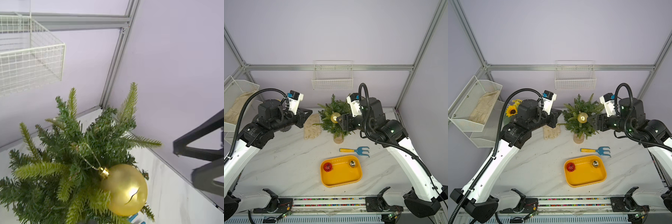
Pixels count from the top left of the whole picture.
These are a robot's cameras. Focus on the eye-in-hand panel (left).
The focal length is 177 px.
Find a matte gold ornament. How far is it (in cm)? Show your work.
Pixel: (124, 189)
Edges: (109, 195), (146, 182)
Size in pixels = √((146 - 109)² + (195 - 182)²) = 39 px
True size ≈ 4.6 cm
Depth = focal length · true size / size in pixels = 177 · 4.6 / 39 = 20.9 cm
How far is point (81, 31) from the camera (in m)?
0.602
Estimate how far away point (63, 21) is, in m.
0.510
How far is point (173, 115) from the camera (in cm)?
72.8
